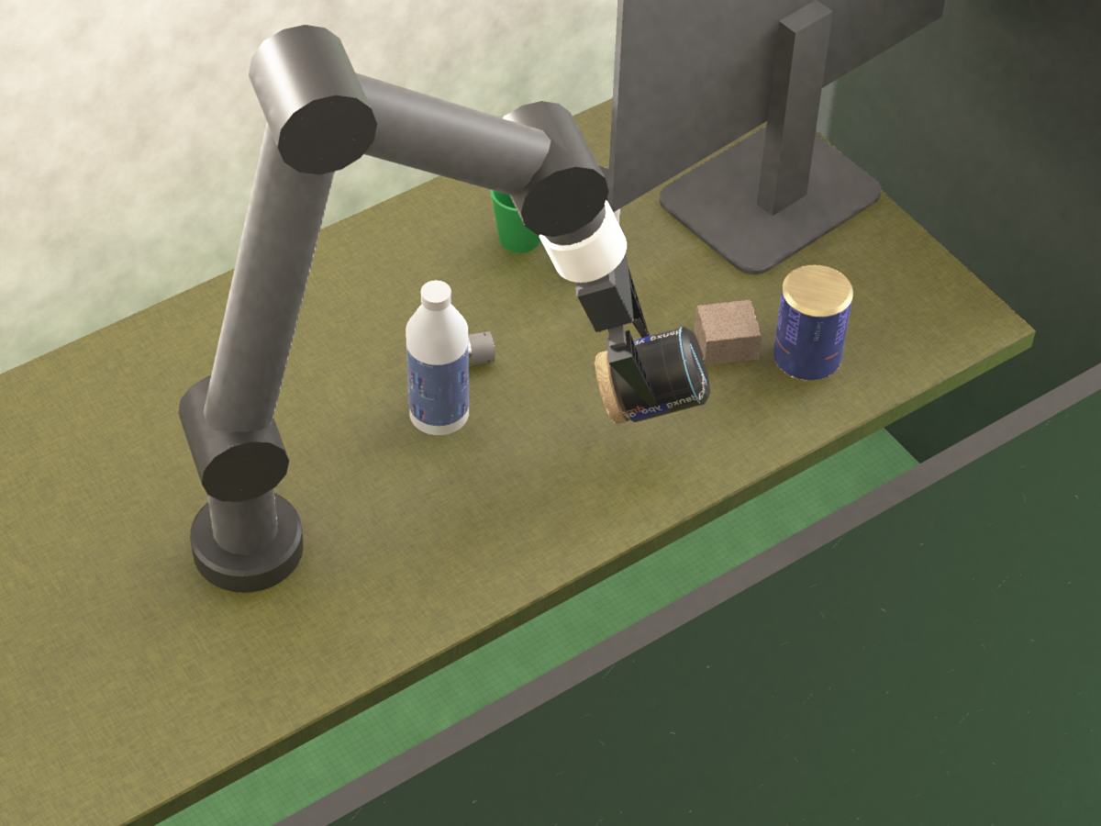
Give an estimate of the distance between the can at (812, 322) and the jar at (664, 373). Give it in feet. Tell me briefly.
0.7 feet or so.
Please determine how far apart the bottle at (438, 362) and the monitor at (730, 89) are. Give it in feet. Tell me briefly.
Looks like 1.4 feet.
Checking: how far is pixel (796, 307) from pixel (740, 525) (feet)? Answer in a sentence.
I'd say 2.5 feet.
